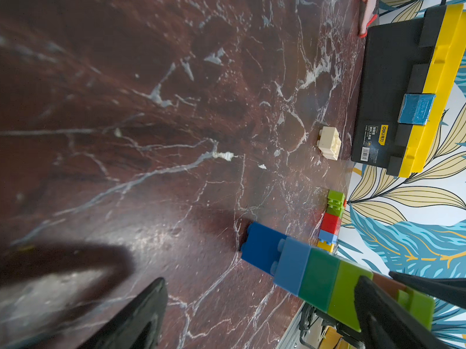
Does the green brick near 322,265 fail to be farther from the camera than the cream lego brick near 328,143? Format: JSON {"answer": "yes"}
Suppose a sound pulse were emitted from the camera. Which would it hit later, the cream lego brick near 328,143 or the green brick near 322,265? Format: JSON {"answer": "the cream lego brick"}
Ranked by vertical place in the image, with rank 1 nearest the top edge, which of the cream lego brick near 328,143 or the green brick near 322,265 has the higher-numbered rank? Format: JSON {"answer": "the green brick"}
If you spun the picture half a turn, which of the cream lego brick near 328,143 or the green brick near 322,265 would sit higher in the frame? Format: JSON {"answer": "the green brick"}
